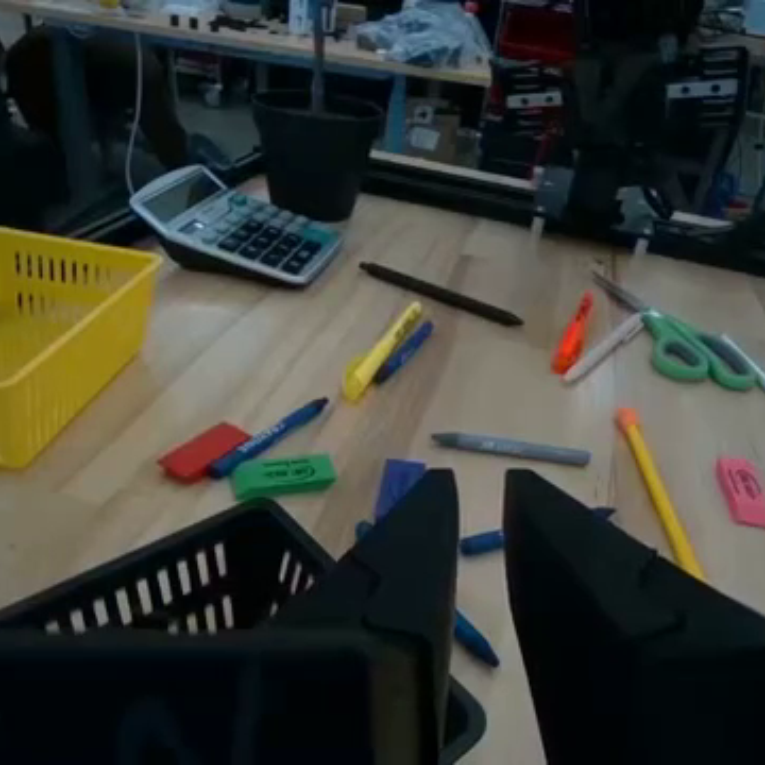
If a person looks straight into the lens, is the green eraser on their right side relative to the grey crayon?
yes

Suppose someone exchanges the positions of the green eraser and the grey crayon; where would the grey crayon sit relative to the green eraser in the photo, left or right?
left

